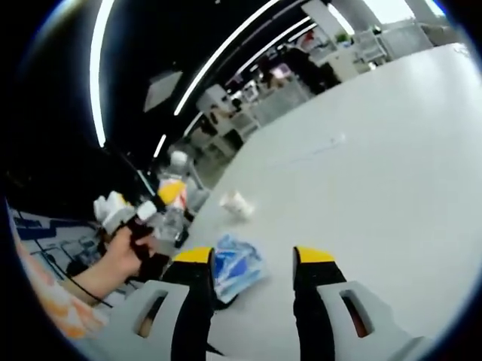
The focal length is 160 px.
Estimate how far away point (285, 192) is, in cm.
42.2
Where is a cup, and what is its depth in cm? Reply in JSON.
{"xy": [233, 202], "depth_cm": 43.1}
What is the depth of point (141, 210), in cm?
20.5
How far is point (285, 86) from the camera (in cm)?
99.5
